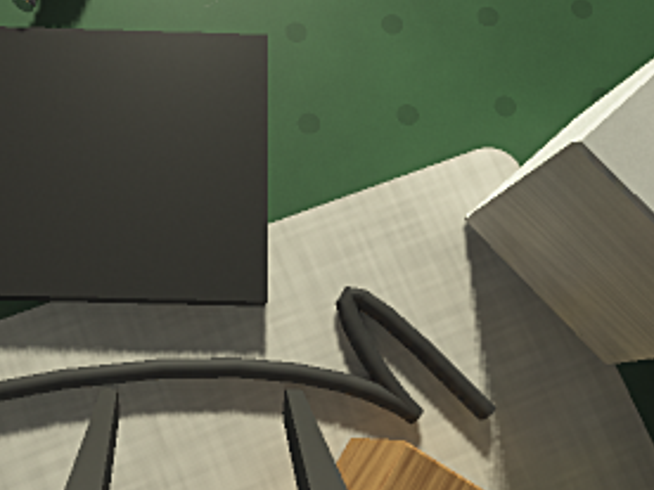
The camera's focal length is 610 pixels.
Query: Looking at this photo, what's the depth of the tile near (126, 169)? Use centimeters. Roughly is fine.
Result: About 20cm.
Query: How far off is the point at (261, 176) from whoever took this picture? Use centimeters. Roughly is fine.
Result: About 21cm.
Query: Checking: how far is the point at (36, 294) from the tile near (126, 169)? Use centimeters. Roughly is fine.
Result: About 5cm.
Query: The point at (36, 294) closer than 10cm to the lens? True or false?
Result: False.
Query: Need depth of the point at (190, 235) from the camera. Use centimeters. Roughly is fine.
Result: About 19cm.
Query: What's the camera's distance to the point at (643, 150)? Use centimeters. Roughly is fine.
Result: About 18cm.
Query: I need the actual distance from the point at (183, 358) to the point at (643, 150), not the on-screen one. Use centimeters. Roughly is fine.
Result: About 13cm.
